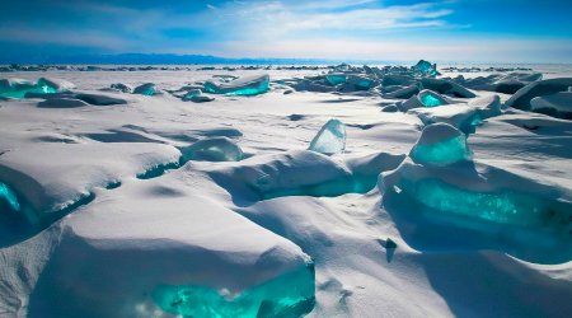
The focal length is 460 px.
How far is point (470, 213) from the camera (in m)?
2.971
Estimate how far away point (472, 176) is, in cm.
303.8
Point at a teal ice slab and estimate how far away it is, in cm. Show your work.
Position in the image: (442, 152)
Edges: (411, 155), (468, 149)
Size in the image = √((468 - 411)² + (155 - 149)²) = 57 px
True size ≈ 40.4 cm
Depth = focal length · true size / size in the image = 460 · 40.4 / 57 = 326.0 cm
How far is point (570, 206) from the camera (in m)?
2.753
